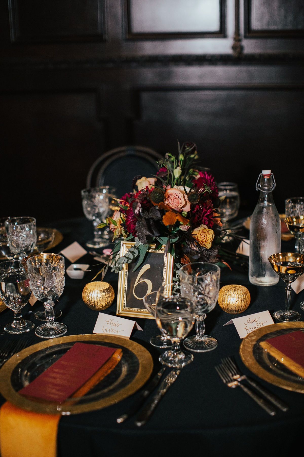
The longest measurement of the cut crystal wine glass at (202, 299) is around 0.19 m.
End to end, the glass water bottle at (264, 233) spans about 0.30 m.
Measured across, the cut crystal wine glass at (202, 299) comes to 0.07 m.
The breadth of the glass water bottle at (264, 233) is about 0.08 m.
